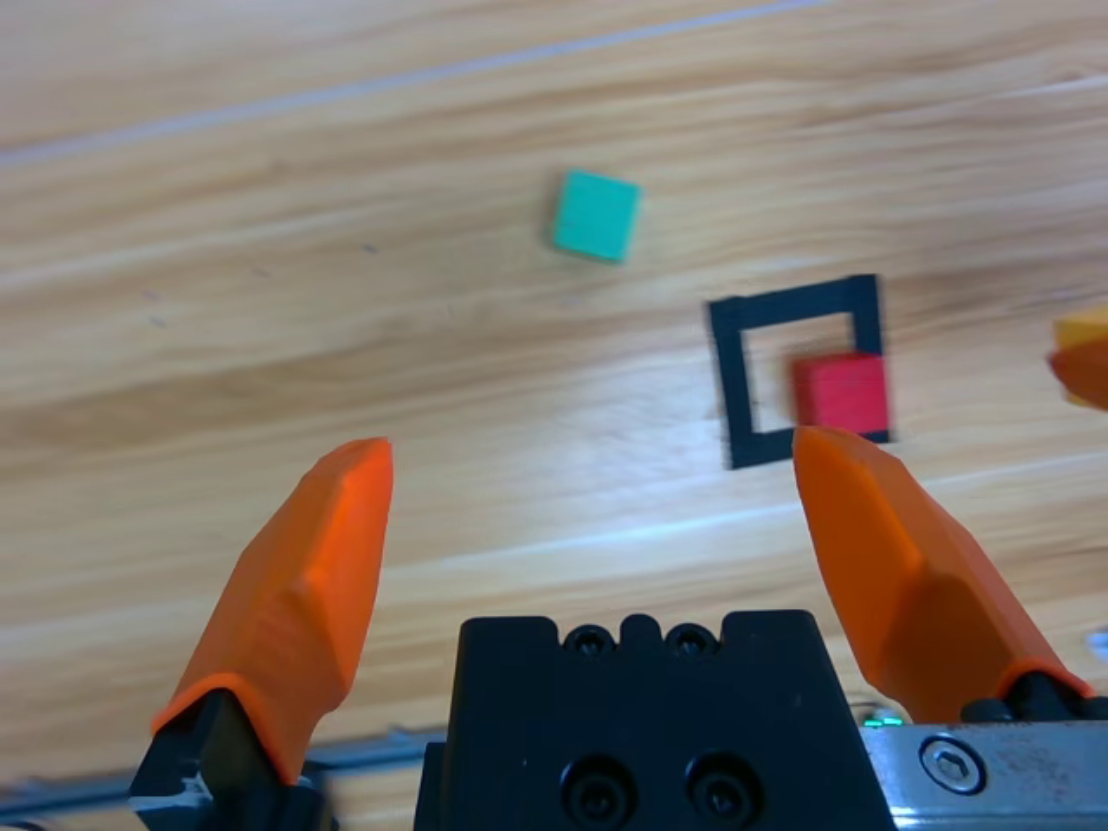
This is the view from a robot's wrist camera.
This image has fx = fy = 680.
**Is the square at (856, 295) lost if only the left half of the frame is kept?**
yes

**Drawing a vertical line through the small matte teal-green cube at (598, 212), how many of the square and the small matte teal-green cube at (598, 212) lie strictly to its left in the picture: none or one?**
none

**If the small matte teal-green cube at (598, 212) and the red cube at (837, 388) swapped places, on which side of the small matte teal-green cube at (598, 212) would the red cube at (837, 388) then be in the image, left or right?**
left

